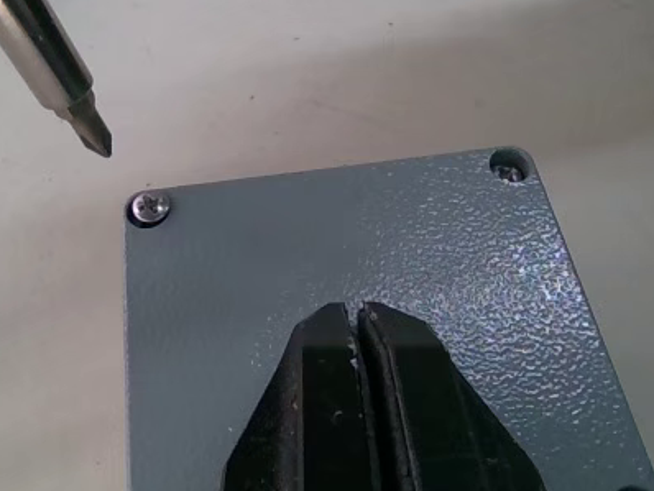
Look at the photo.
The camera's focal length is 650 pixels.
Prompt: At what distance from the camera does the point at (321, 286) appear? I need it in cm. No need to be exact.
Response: 10 cm

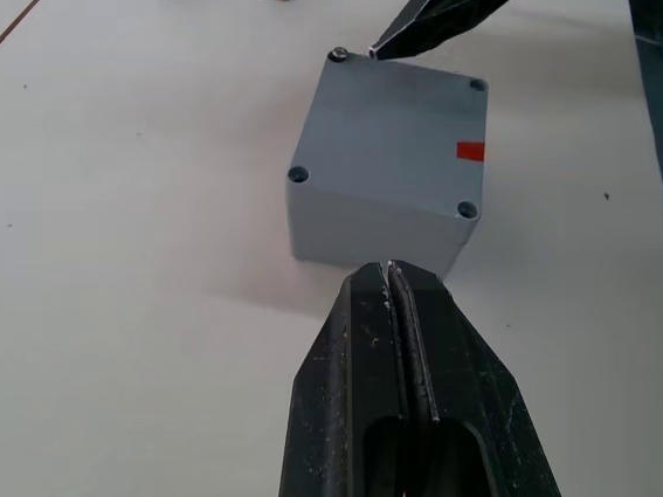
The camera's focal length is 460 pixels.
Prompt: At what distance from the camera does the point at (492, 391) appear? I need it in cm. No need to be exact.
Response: 6 cm

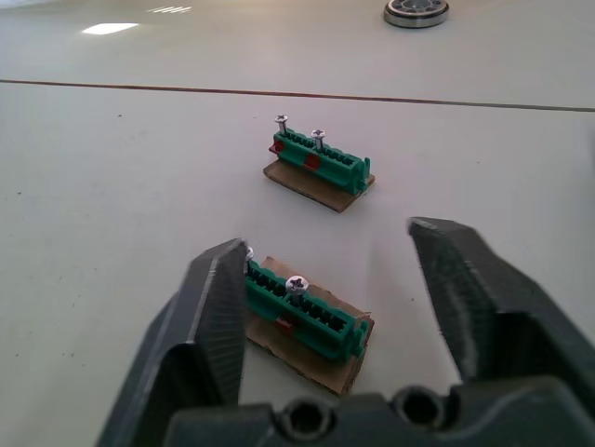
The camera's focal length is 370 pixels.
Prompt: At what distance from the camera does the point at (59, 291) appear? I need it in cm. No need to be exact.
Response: 14 cm

